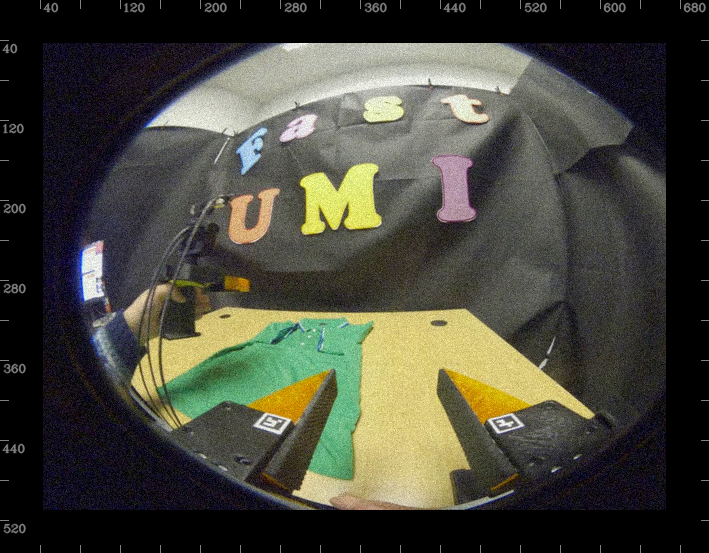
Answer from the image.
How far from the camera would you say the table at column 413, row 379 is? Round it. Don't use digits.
Thirty-three centimetres.

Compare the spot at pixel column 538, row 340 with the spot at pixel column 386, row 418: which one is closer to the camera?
The spot at pixel column 386, row 418.

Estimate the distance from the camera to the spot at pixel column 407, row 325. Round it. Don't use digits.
Sixty centimetres.

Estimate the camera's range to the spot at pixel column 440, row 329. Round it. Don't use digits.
Fifty-five centimetres.

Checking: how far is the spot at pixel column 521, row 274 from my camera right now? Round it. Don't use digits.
Fifty-six centimetres.

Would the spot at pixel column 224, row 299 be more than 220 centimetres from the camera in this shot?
No.

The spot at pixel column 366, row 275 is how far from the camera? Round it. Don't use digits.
Seventy-nine centimetres.

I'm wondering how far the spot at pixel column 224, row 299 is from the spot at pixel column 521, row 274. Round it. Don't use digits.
One hundred forty-two centimetres.

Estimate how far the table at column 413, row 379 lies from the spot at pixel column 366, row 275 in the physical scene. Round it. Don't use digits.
Fifty-one centimetres.

